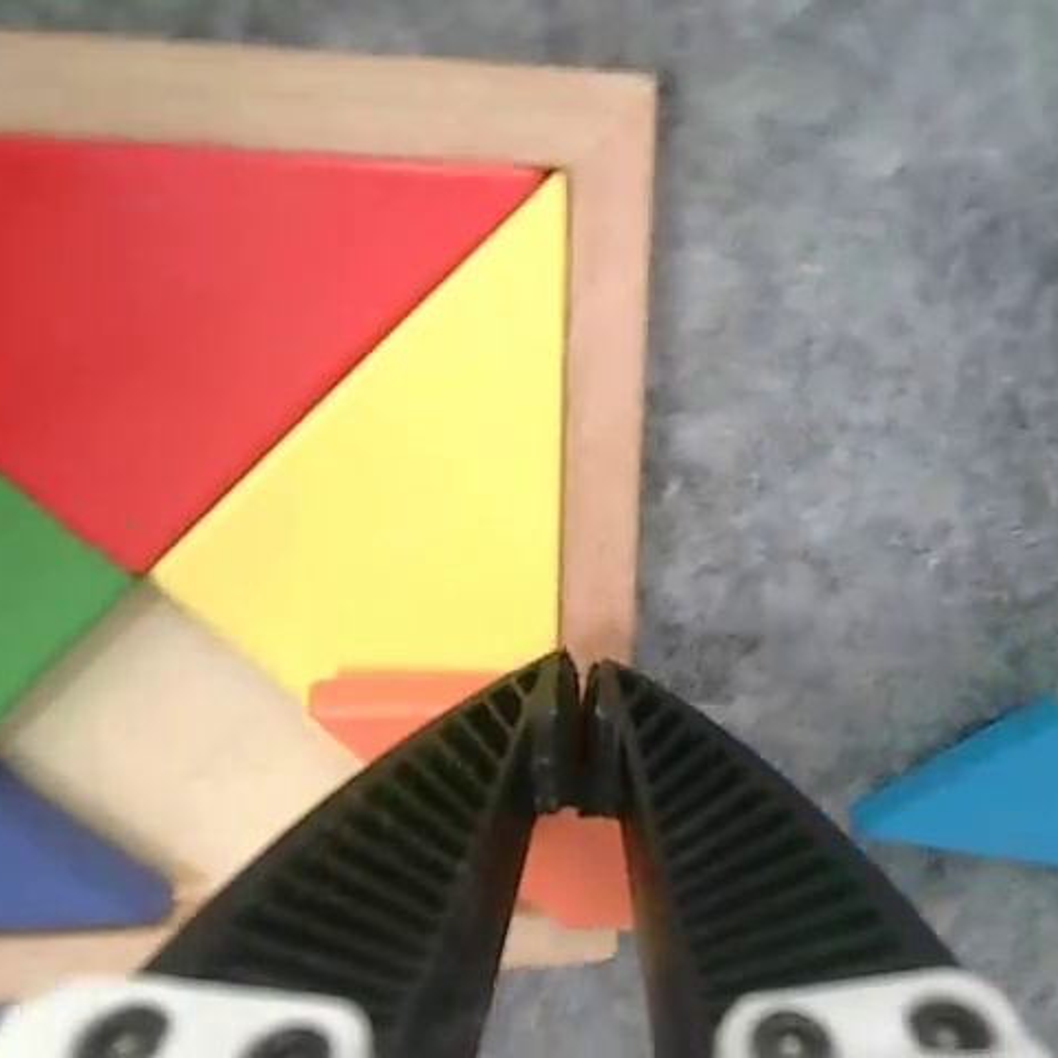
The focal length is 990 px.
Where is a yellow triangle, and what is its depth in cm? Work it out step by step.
Pixel: (391, 538)
Edges: (353, 373), (558, 582)
Apparent size = √((558 - 353)² + (582 - 373)²) = 293 px
True size ≈ 3.8 cm
Depth = focal length × true size / apparent size = 990 × 3.8 / 293 = 12.8 cm
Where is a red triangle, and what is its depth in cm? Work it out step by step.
Pixel: (137, 309)
Edges: (210, 505), (229, 151)
Apparent size = √((229 - 210)² + (505 - 151)²) = 355 px
True size ≈ 4.3 cm
Depth = focal length × true size / apparent size = 990 × 4.3 / 355 = 12.0 cm
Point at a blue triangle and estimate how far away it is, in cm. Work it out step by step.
Pixel: (1019, 792)
Edges: (996, 856), (1018, 710)
Apparent size = √((1018 - 996)² + (856 - 710)²) = 148 px
True size ≈ 2.2 cm
Depth = focal length × true size / apparent size = 990 × 2.2 / 148 = 14.7 cm
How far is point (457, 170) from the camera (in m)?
0.120
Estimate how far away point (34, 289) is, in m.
0.118
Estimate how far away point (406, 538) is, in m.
0.132
